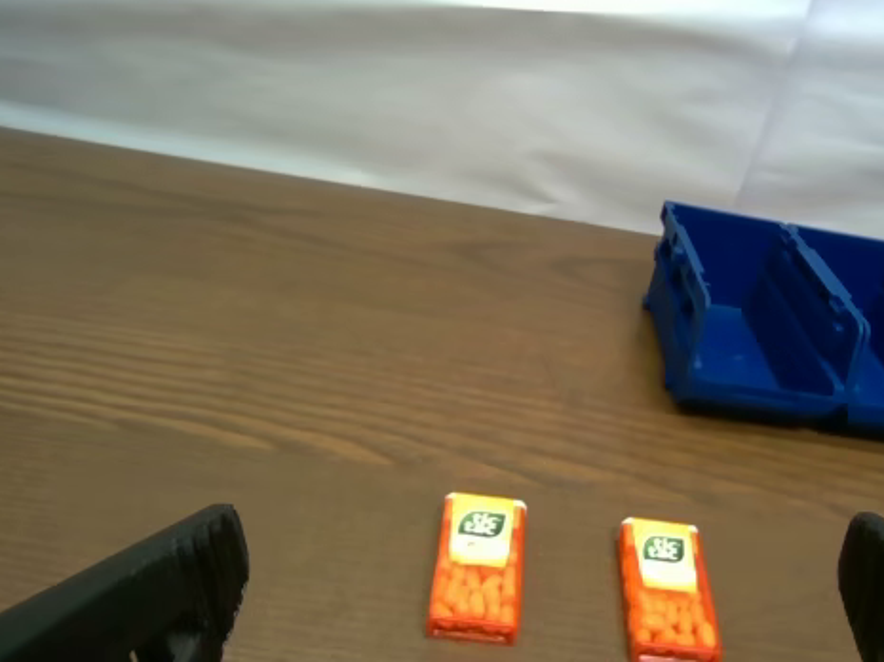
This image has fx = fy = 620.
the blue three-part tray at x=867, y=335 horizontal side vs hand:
Right
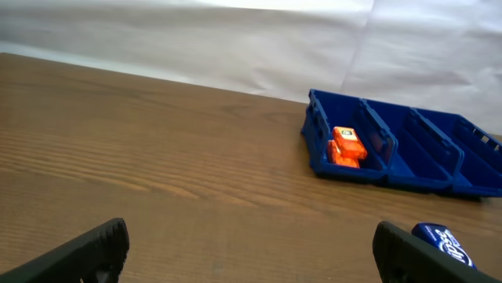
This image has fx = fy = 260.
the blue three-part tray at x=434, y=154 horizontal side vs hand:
Right
